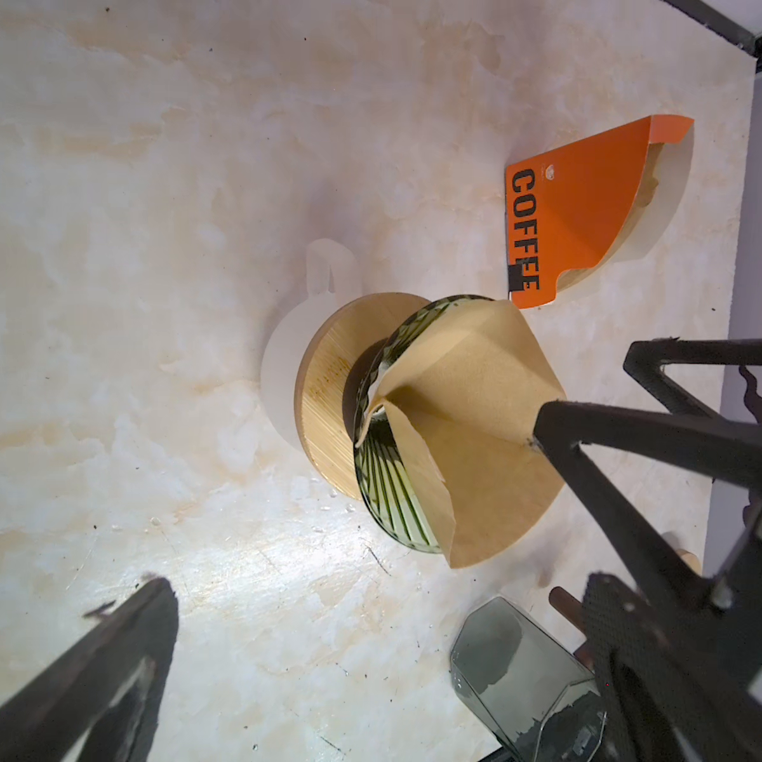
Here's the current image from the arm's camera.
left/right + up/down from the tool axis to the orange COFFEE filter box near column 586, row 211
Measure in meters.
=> Right by 0.149 m and up by 0.042 m
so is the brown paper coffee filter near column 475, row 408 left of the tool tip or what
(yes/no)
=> No
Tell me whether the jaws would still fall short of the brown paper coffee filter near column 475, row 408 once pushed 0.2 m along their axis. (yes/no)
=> No
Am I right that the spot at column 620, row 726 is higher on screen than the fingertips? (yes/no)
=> No
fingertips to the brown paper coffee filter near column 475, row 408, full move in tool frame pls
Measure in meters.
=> Right by 0.048 m, down by 0.021 m and forward by 0.110 m
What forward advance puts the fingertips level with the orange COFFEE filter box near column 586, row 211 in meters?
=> Approx. 0.247 m
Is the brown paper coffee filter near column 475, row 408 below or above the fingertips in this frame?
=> Above
